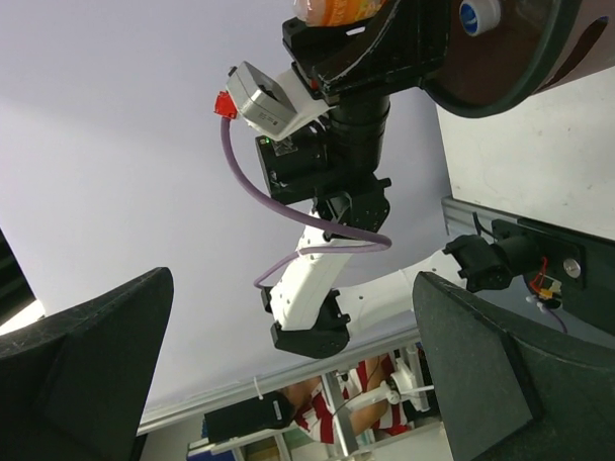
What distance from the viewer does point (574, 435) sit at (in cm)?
6.6

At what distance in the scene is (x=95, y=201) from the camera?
2.634 ft

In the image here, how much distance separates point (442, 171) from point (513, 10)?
0.60 m

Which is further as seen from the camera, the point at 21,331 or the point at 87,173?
the point at 87,173

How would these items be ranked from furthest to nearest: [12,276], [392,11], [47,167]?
[12,276] → [47,167] → [392,11]

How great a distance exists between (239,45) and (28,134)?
44.6 centimetres

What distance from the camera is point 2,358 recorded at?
6.2 cm

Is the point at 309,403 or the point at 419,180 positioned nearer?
the point at 419,180

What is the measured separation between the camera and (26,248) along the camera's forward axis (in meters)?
0.80

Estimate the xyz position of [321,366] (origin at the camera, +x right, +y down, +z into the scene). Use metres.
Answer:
(0.032, 0.319, 0.937)

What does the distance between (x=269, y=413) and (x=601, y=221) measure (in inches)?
46.08

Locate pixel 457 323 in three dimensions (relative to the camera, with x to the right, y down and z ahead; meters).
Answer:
(0.040, 0.025, 0.108)

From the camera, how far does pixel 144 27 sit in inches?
29.17

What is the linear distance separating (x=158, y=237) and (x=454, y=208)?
2.109ft

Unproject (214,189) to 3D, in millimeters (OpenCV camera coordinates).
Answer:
(-195, -86, 835)

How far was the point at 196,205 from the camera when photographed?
2.744 feet

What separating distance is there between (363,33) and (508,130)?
46.4 cm

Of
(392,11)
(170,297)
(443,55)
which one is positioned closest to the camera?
(170,297)

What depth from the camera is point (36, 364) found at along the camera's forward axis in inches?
2.76

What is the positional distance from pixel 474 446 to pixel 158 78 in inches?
32.50

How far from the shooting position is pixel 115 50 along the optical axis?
2.435 feet

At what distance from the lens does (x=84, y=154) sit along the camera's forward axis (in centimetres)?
77.8

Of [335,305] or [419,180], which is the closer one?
[335,305]
